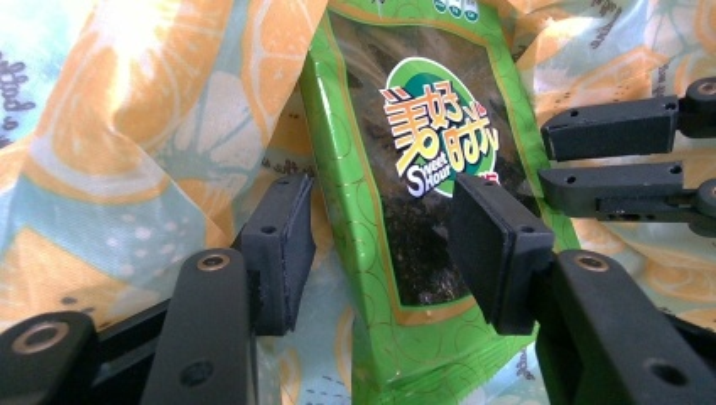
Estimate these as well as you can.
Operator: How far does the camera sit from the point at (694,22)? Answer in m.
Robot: 0.128 m.
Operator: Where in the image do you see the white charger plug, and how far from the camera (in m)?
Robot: There isn't a white charger plug in this view.
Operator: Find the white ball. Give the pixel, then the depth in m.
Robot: This photo doesn't show any white ball.
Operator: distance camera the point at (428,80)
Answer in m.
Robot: 0.128 m.
